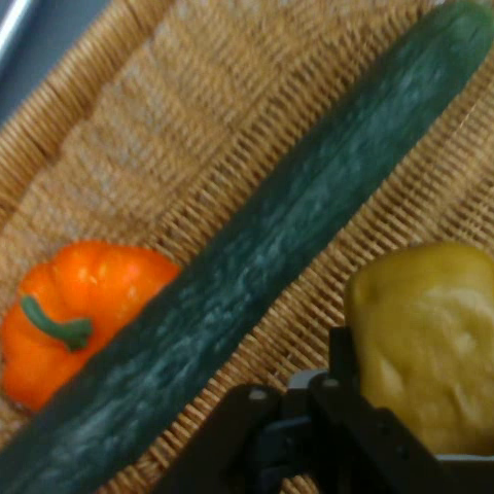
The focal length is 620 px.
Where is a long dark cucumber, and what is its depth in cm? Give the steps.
Location: (277, 237)
Opposite edges: (221, 230), (283, 289)
Apparent span = √((283 - 221)² + (289 - 230)²) = 86 px
True span ≈ 3.3 cm
Distance from the camera = focal length · true span / apparent span = 620 · 3.3 / 86 = 23.8 cm
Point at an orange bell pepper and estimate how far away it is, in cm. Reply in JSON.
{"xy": [76, 309], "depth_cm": 23.3}
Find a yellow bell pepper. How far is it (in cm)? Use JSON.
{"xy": [439, 340], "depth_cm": 15.7}
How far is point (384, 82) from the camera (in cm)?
26.6
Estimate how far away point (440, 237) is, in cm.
28.9
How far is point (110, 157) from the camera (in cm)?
28.5
